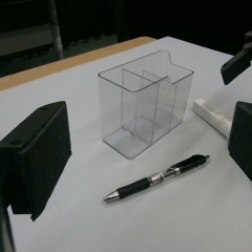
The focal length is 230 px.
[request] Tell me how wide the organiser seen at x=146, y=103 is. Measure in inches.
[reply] 5.2 in
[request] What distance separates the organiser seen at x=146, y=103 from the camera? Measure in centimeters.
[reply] 26.1 cm
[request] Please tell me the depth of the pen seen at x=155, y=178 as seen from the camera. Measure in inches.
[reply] 10.4 in
